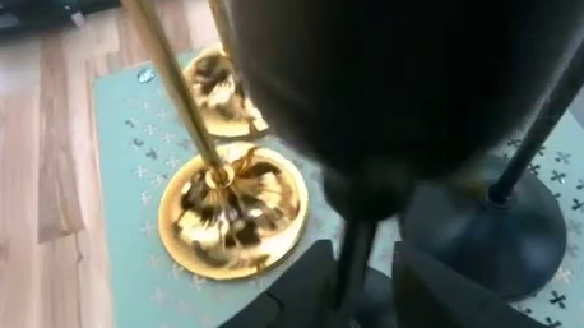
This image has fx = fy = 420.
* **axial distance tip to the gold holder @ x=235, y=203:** 6 centimeters
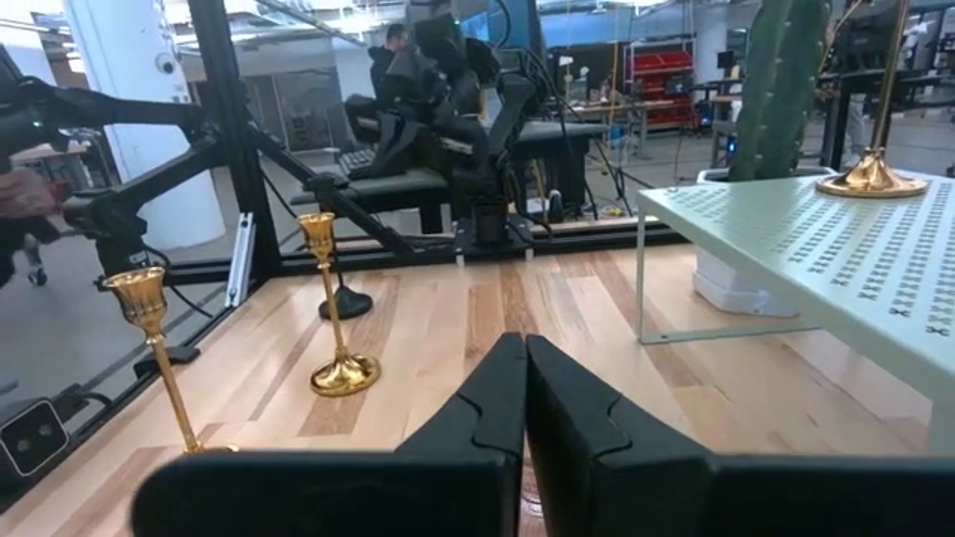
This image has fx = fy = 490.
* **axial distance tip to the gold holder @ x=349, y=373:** 30 centimeters
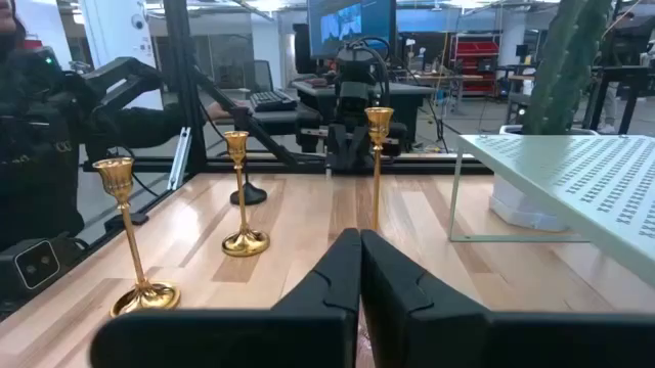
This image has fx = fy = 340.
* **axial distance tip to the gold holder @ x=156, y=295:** 20 centimeters
